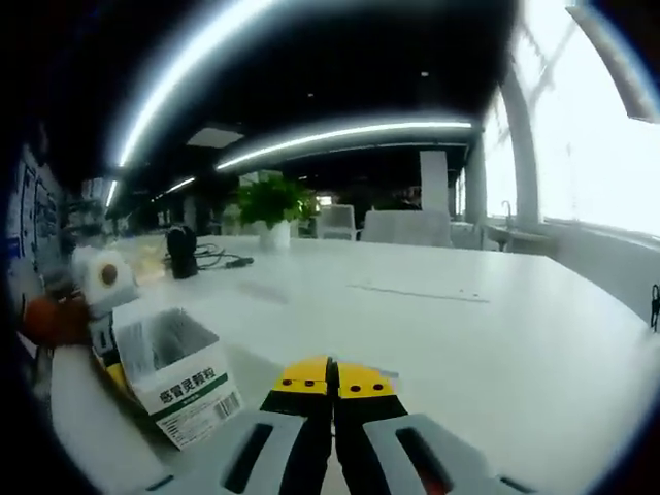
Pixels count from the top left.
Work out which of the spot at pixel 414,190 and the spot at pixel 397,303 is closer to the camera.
spot at pixel 397,303
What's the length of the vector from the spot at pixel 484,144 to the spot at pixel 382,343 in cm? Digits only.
446.1
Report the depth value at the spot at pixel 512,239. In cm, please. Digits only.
118.8
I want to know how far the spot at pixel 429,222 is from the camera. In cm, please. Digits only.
106.0
